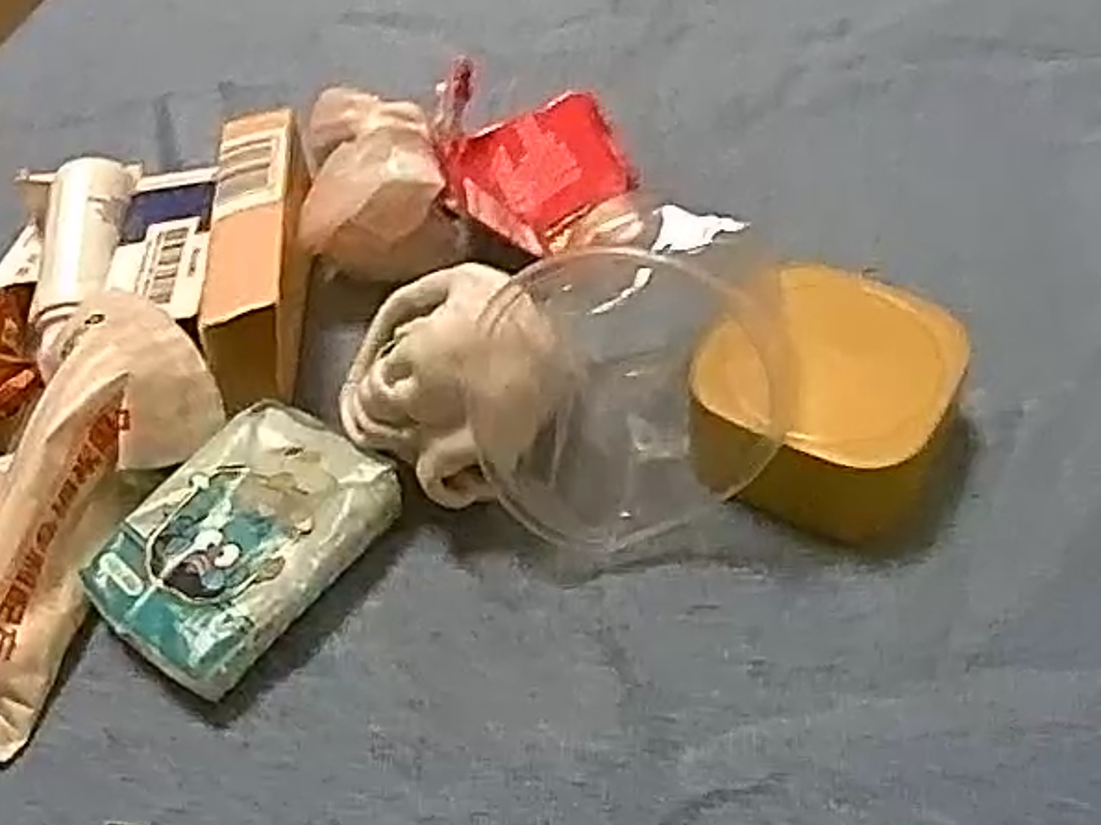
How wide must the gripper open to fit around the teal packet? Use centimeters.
7.8 cm.
